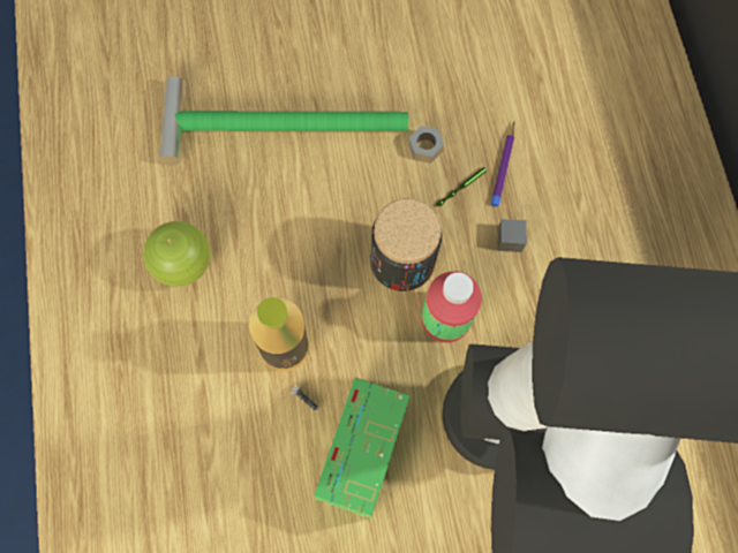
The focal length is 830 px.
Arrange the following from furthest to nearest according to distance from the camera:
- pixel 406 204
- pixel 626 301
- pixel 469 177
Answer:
1. pixel 469 177
2. pixel 406 204
3. pixel 626 301

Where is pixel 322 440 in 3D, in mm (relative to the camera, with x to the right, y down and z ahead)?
(-53, 185, 938)

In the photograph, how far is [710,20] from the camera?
1.080m

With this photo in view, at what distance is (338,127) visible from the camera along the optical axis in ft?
3.412

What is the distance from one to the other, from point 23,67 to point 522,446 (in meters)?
0.883

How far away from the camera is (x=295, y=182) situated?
1036 millimetres

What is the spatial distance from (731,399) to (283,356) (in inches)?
21.74

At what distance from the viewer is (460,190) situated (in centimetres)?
103.6

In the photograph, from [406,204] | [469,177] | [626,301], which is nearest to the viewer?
[626,301]

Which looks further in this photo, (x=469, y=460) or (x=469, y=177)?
(x=469, y=177)

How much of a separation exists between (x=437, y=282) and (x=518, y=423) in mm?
223

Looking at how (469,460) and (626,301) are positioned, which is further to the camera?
(469,460)

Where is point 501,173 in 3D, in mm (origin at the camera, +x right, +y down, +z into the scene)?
(164, -128, 1033)

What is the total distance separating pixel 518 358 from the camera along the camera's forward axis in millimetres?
640

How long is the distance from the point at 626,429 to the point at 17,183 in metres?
1.683

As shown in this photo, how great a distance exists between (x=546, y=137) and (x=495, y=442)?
400 millimetres

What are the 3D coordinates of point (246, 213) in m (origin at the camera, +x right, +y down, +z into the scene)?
(-0.151, -0.077, 1.022)

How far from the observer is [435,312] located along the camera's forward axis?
2.934 ft

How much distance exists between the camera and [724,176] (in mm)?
1047

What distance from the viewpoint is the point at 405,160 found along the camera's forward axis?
1048 mm

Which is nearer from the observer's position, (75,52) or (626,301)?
(626,301)

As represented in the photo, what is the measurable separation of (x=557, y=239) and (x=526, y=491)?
1.938 feet

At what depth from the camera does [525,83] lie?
1084 millimetres
